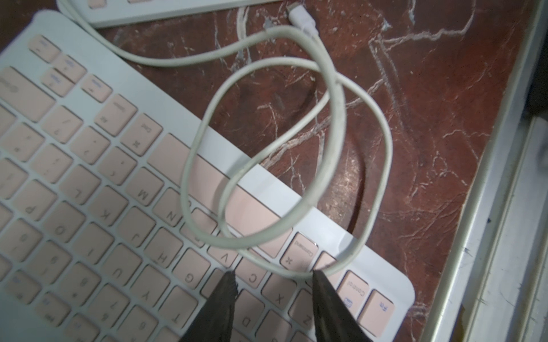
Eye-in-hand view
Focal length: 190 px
range to point (138, 102) (inches) = 4.1
Distance (point (209, 211), point (143, 178)) (inches) = 1.5
camera proximity point (46, 269) vs point (457, 18) = point (46, 269)
